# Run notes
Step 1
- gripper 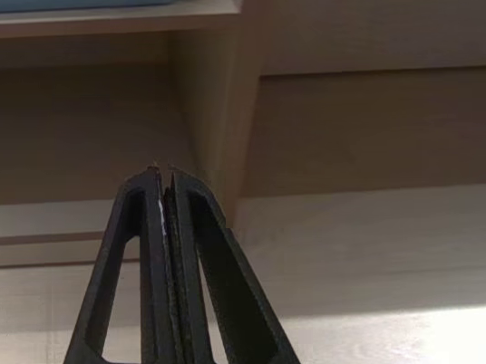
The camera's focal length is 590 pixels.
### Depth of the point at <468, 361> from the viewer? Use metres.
0.913 m

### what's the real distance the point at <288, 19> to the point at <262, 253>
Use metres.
0.565 m

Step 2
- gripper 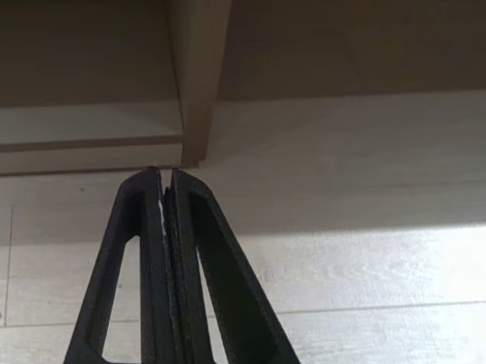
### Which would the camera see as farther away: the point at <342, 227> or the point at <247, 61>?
the point at <247, 61>

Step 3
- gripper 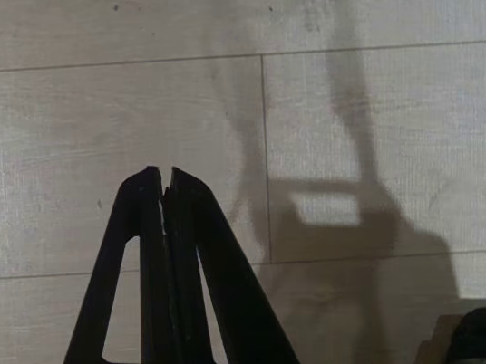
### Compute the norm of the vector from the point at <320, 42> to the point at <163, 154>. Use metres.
0.179 m

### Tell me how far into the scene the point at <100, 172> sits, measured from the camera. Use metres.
0.544 m

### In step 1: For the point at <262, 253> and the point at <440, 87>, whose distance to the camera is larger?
the point at <440, 87>

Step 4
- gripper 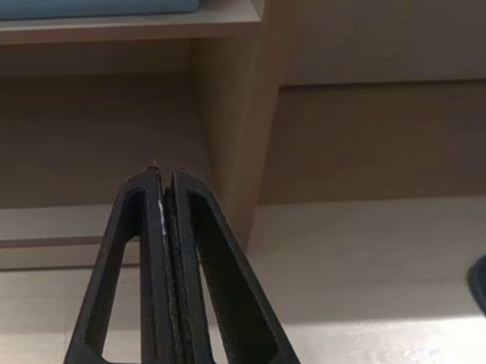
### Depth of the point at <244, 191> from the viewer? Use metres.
0.910 m

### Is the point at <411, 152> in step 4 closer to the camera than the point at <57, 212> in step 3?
no

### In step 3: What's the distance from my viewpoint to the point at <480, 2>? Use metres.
0.614 m

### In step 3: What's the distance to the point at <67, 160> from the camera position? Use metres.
0.538 m

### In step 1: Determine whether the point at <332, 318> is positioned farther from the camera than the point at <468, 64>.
no

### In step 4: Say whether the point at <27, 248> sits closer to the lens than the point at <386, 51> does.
yes

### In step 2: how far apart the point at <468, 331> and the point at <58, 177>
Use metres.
0.604 m

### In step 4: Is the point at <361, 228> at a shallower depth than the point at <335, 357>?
no

